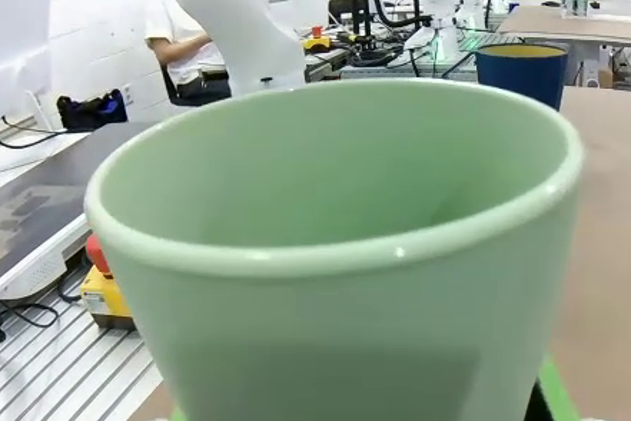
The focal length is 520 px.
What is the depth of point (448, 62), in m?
1.66
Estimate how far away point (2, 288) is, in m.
0.49
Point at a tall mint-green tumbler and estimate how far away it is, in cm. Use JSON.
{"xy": [338, 254], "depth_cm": 5.7}
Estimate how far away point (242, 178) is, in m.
0.12
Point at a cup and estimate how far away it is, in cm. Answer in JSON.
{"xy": [530, 70], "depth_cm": 38.5}
